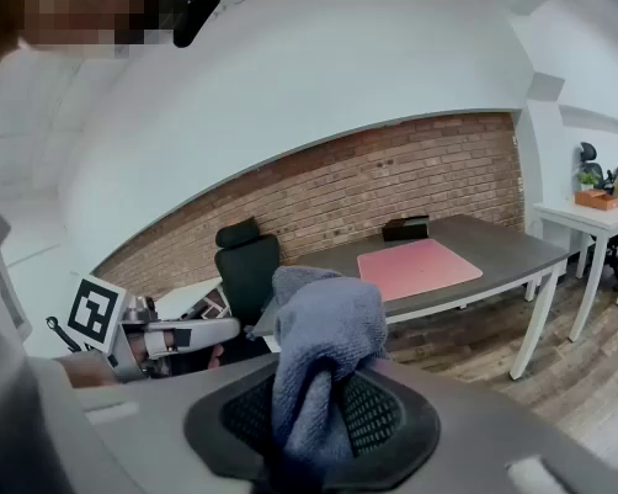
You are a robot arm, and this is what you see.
**Question:** Can you estimate how far the blue-grey cloth at [323, 323] is from the point at [314, 397]?
**Answer:** Around 0.04m, point to point.

**Question:** Quick check: how far is the point at [409, 101] from the point at [164, 297]?
**Answer:** Straight line: 2.46m.

**Question:** Check whether the distance from the camera to the blue-grey cloth at [323, 323] is below 0.04m.
**Answer:** No

**Question:** How far apart are the point at [204, 279] and the point at [208, 282] in real space, point to point?
**Answer:** Around 0.15m, point to point.

**Question:** How far off is the point at [314, 397] from whoever took this picture?
**Answer:** Somewhere near 0.07m.

**Question:** the point at [208, 282] further than 0.65m from cam
**Answer:** Yes

**Question:** Estimate the real-world distance between the point at [246, 243] and the point at [356, 207].
**Answer:** Somewhere around 0.79m.

**Question:** Say the depth of the point at [356, 207].
**Answer:** 1.20m.

